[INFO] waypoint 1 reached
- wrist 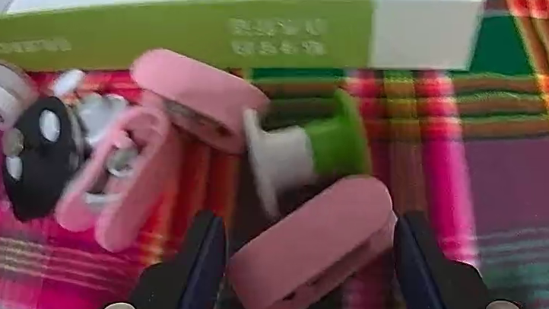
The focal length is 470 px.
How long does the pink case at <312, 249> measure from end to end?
about 0.047 m

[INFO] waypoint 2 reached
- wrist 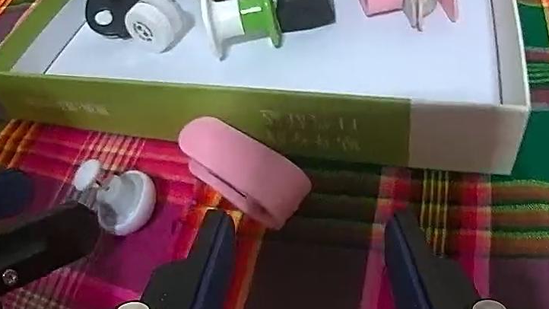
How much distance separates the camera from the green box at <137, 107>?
about 0.175 m

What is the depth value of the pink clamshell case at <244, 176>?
about 0.147 m

